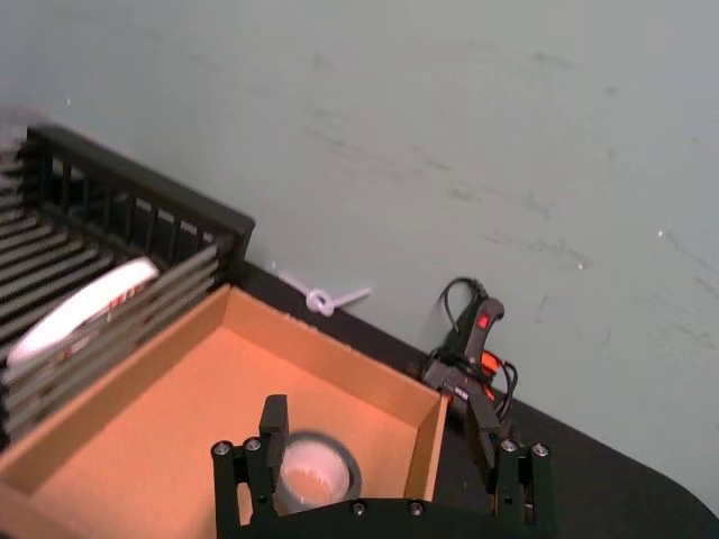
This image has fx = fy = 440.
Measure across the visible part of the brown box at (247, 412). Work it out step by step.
Real size ≈ 24.3 cm
Endpoints: (58, 412), (444, 412)
Size in the image = 444 - 58 = 386 px
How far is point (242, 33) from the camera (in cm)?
39.8
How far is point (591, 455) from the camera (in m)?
0.41
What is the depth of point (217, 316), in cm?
36.2
